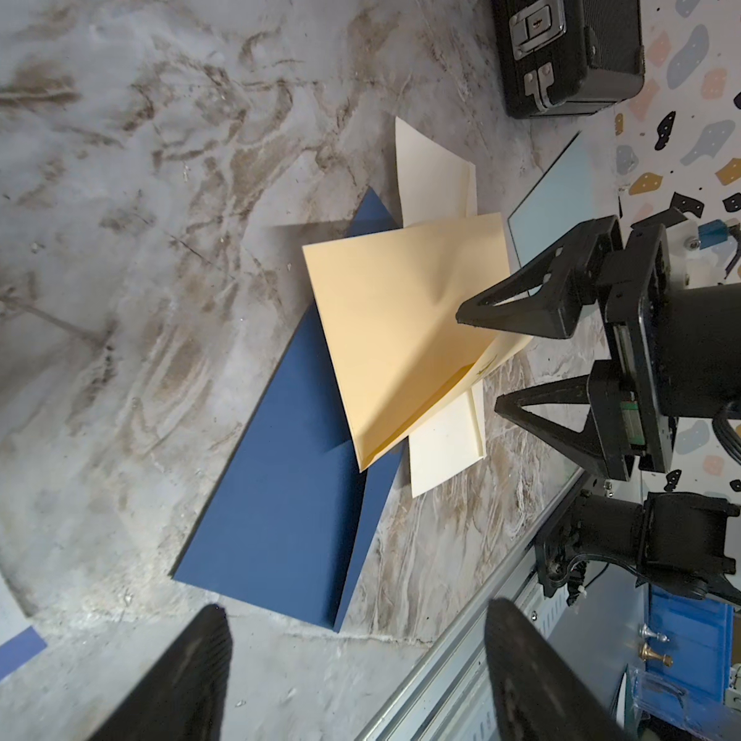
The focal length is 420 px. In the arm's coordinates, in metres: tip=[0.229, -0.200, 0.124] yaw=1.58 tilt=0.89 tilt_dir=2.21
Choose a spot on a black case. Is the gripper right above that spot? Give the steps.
Black case: at (574, 70)
Going straight down, the gripper lands at: (170, 515)
Gap right in the image ≈ 0.270 m
Gap up in the image ≈ 0.276 m
Image right, in the arm's axes = (cos(yaw), sin(yaw)) = (cos(1.58), sin(1.58)) = (-0.009, 1.000)
Image up, in the arm's axes = (-sin(yaw), cos(yaw)) = (-1.000, -0.009)
Move = gap right · image right + gap up · image up = 0.270 · (-0.009, 1.000) + 0.276 · (-1.000, -0.009) = (-0.278, 0.268) m
Target = tip + move = (0.229, -0.200) + (-0.278, 0.268) = (-0.049, 0.068) m
Length of the move = √((-0.278)² + 0.268²) = 0.386 m
Lined up (within 0.02 m)? 0.386 ≥ 0.02, so no
